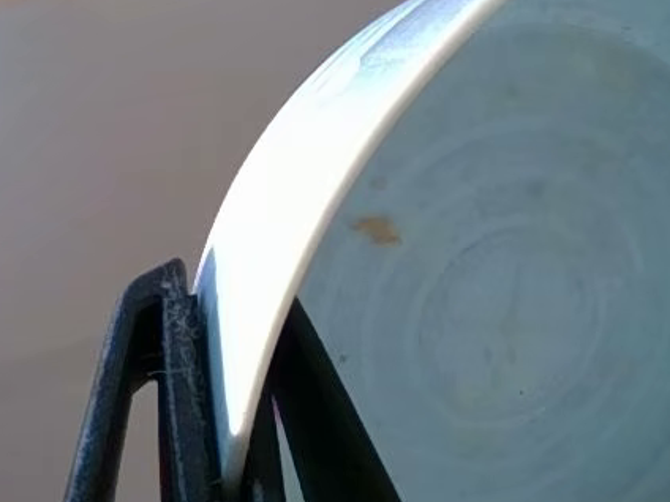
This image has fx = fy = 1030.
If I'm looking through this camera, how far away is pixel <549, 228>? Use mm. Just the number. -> 184
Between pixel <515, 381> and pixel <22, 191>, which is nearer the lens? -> pixel <515, 381>
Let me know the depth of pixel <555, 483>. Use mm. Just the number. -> 202
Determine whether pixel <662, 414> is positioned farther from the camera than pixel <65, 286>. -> No
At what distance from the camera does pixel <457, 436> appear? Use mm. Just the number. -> 190
